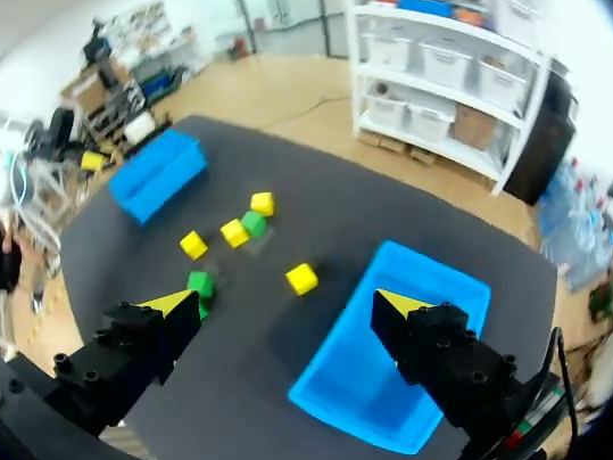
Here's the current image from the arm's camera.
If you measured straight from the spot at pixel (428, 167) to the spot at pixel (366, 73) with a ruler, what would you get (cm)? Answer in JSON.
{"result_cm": 73.3}
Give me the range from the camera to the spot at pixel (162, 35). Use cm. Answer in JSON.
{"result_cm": 265.1}
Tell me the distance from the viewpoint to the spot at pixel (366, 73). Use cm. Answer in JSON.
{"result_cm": 121.8}
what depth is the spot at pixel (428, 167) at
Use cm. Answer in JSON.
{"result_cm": 142.8}
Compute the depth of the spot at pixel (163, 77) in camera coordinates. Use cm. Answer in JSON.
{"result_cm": 287.4}
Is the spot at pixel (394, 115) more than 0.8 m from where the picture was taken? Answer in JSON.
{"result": true}
